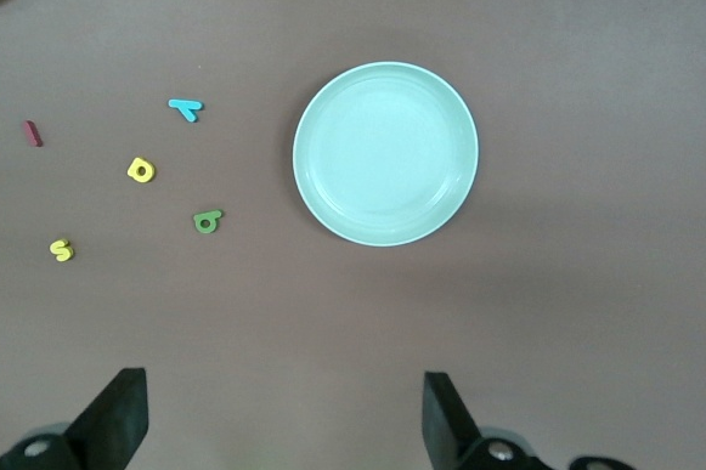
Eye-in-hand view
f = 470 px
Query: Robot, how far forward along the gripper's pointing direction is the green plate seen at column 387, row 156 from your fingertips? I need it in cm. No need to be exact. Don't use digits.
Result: thirty-seven centimetres
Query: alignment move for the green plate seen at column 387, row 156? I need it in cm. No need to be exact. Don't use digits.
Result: nine centimetres to the right and eight centimetres up
